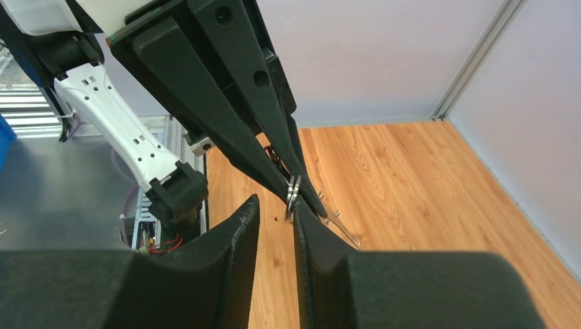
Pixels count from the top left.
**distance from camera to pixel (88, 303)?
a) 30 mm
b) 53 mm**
a) 30 mm

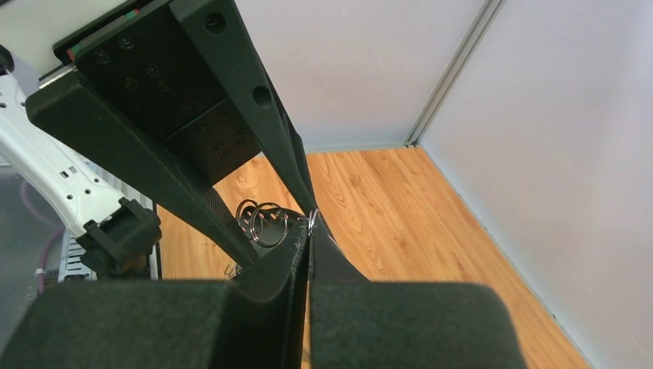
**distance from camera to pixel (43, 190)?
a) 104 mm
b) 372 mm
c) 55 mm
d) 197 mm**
b) 372 mm

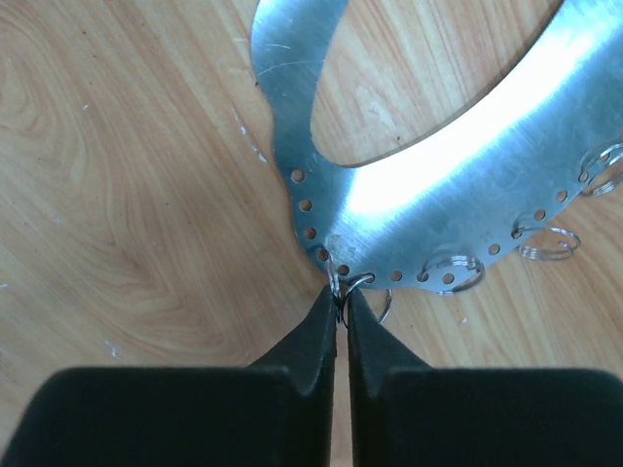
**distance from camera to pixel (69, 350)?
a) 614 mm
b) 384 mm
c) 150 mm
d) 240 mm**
c) 150 mm

